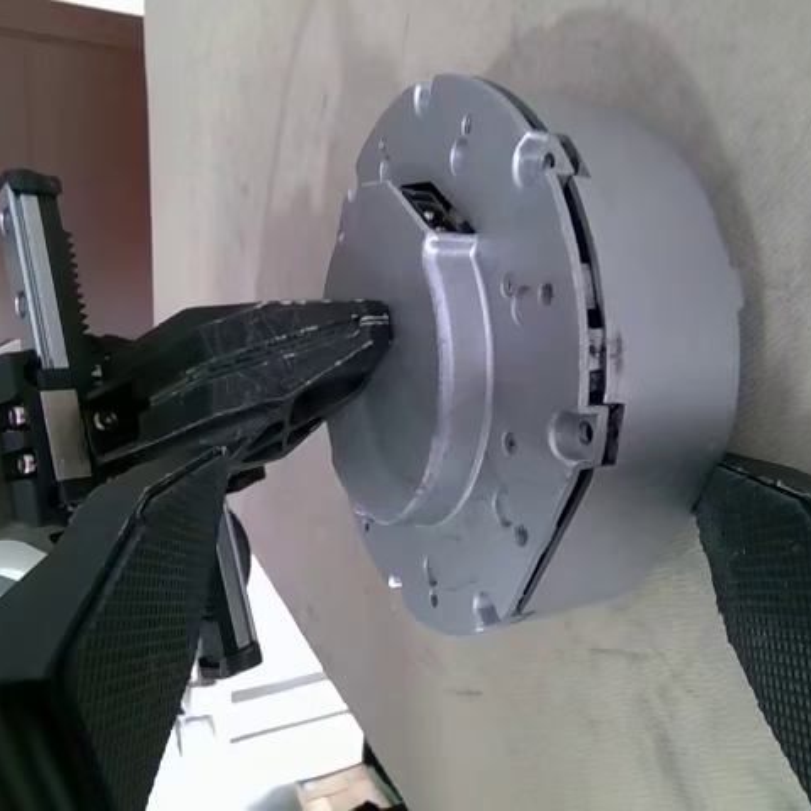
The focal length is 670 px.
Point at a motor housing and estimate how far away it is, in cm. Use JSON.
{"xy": [631, 362], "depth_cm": 8.1}
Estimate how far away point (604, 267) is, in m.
0.08
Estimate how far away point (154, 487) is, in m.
0.08
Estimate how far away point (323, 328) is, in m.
0.11
